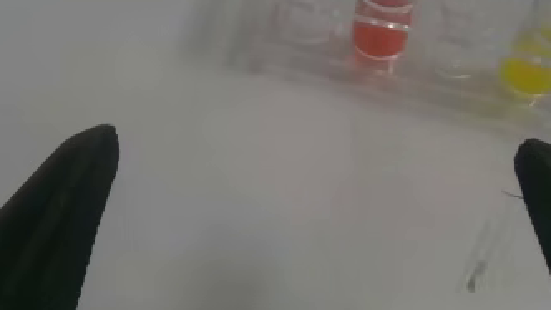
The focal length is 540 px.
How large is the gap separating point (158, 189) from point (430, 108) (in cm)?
15.0

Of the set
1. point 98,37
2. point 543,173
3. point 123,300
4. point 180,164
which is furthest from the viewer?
point 98,37

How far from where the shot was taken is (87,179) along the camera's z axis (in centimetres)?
10.1

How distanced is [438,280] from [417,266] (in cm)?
1.2

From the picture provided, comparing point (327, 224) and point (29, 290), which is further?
point (327, 224)

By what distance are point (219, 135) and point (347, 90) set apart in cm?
7.3

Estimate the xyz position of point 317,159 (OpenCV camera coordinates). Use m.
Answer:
(0.022, 0.003, 0.281)

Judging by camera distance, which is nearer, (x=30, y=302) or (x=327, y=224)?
(x=30, y=302)

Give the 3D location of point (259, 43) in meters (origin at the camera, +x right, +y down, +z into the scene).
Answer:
(-0.009, -0.063, 0.311)

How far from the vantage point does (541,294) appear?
0.249m

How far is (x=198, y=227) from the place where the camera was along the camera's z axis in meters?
0.271

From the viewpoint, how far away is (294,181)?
10.93 inches

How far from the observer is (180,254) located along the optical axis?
0.266m

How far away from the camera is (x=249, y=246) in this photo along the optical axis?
0.873 feet

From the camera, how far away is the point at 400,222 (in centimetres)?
26.6

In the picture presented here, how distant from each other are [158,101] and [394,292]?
0.161 metres

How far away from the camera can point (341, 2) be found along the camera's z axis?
0.309m

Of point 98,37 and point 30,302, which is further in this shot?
point 98,37

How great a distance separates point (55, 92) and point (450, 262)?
23.3cm

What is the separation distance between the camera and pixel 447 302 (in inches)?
9.83

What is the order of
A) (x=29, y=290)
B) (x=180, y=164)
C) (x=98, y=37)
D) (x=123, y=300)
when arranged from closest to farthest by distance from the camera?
(x=29, y=290) → (x=123, y=300) → (x=180, y=164) → (x=98, y=37)

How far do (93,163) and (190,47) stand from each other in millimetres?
221

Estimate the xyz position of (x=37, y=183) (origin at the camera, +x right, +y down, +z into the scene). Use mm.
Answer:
(-42, 5, 94)
